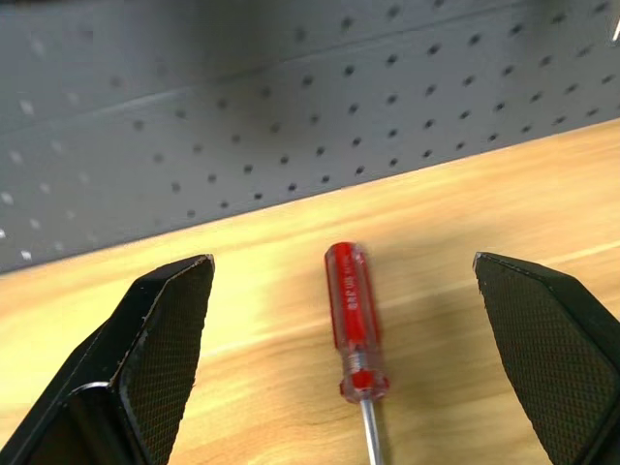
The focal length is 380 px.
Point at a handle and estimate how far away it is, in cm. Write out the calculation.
Position in the image: (353, 314)
Opposite edges: (332, 325), (376, 317)
Apparent span = sqrt((376 - 332)**2 + (325 - 317)**2) = 45 px
Actual span ~ 2.3 cm
Depth = focal length * actual span / apparent span = 380 * 2.3 / 45 = 19.4 cm
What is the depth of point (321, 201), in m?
0.27
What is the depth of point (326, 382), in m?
0.19
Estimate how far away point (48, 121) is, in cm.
21.4
